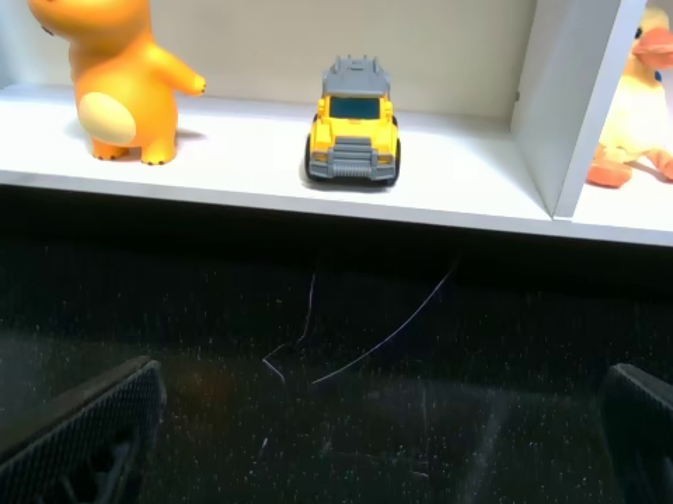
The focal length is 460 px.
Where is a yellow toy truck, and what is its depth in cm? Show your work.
Pixel: (352, 151)
Edge pixels: (314, 118), (395, 122)
Size in the image = sqrt((395 - 314)**2 + (122 - 118)**2) = 81 px
Real size ~ 5.3 cm
Depth = focal length * real size / size in the image = 460 * 5.3 / 81 = 30.1 cm
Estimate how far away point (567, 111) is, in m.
0.28
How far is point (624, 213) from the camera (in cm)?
30.4
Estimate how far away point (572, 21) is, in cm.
29.0
